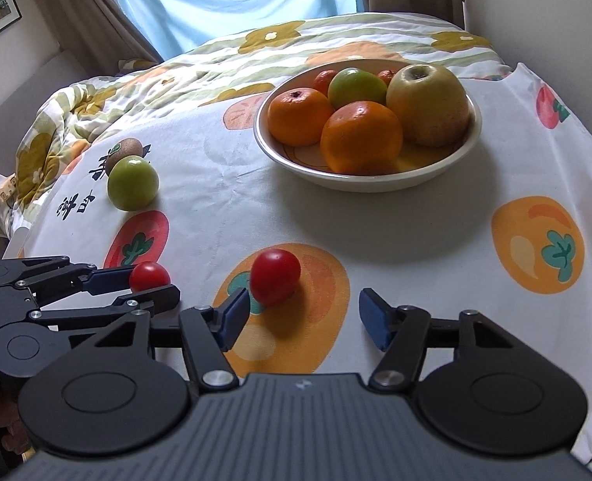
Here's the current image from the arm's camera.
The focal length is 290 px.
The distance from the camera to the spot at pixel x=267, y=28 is 39.2 inches.
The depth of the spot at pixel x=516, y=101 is 9.1 inches.
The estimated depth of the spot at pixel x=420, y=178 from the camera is 6.9 inches.
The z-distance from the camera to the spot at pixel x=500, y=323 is 5.4 inches.
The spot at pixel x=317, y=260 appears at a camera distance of 7.6 inches.
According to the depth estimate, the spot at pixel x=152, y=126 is 14.6 inches from the camera.
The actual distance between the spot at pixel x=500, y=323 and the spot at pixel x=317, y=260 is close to 5.0 inches.
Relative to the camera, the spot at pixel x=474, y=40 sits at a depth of 25.1 inches.
